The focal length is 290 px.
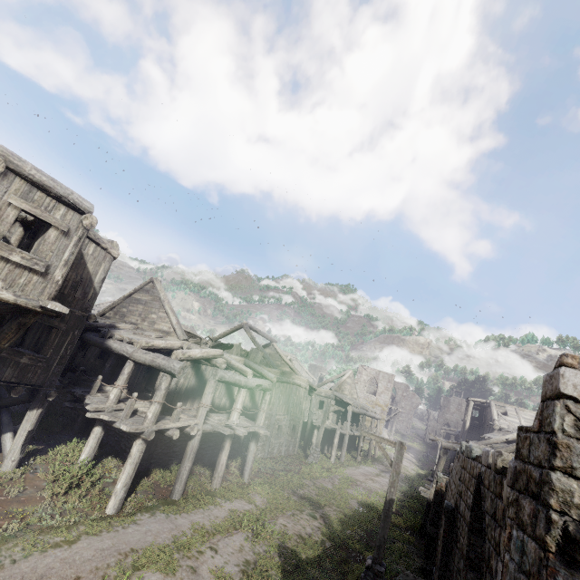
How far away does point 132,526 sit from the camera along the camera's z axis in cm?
850

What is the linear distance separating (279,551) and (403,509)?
13.4 metres

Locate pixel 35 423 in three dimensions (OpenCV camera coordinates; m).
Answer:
(-8.69, 4.57, 9.91)

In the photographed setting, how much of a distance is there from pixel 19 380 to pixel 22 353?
2.99ft

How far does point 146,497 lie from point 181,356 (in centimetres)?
516

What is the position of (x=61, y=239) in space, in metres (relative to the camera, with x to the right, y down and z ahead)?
(-6.28, -1.38, 7.96)

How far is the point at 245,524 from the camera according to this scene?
10.4 m

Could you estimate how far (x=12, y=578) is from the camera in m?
6.03

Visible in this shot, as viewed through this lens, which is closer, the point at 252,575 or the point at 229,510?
the point at 252,575

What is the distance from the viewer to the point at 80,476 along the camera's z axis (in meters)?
9.52

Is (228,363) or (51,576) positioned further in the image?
(228,363)

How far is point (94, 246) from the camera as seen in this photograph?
35.7ft

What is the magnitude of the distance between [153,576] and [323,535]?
7388 mm

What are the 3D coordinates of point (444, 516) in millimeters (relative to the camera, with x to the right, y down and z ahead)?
(5091, 7450, 9555)

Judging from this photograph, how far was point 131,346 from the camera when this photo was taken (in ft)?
41.0

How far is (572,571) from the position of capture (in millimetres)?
2631

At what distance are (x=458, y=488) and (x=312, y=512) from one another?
23.2ft

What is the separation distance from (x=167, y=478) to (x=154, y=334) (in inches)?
262

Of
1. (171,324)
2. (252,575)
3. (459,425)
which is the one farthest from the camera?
(459,425)

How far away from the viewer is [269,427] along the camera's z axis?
20391 mm

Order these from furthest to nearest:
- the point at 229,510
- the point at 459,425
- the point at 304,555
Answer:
the point at 459,425 > the point at 229,510 > the point at 304,555

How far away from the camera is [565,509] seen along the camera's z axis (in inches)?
110

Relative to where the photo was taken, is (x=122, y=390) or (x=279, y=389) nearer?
(x=122, y=390)
